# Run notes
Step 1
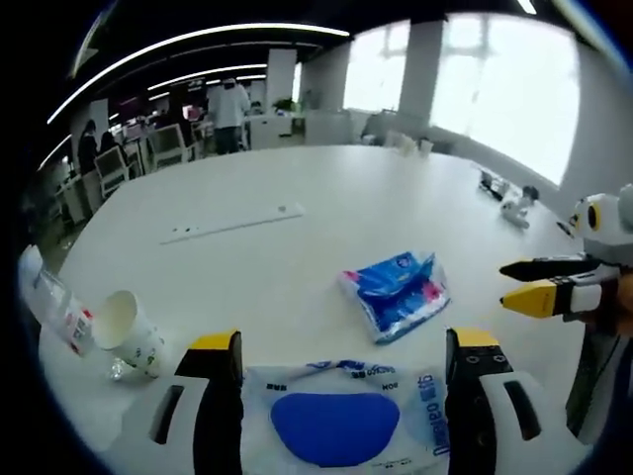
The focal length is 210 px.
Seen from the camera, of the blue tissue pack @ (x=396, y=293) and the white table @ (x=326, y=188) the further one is the white table.
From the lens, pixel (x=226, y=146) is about 222.8 cm away.
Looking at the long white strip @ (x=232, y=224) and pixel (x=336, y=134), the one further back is pixel (x=336, y=134).
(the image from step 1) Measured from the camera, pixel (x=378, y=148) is 99.7 cm away.
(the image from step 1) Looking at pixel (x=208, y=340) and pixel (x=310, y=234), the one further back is pixel (x=310, y=234).
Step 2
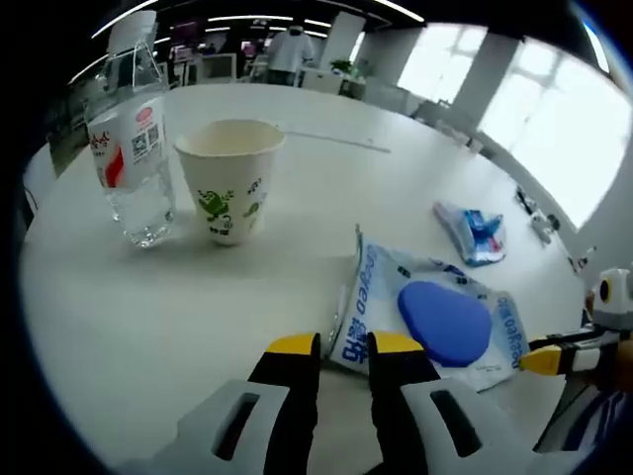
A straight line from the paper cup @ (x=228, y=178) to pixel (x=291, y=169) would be 15.3 cm long.
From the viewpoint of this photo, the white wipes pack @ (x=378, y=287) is 15.2 cm away.
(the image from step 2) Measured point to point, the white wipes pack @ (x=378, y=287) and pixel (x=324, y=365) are 6.9 cm apart.
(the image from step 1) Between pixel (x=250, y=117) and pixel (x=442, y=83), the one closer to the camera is pixel (x=442, y=83).
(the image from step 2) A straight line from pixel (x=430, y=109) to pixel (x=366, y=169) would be 236.9 cm long.
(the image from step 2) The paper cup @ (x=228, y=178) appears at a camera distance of 10.2 cm.
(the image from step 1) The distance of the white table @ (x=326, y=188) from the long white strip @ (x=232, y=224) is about 25.2 cm.
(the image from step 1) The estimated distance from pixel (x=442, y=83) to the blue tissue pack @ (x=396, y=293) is 279.1 cm.
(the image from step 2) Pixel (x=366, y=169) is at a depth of 30.1 cm.
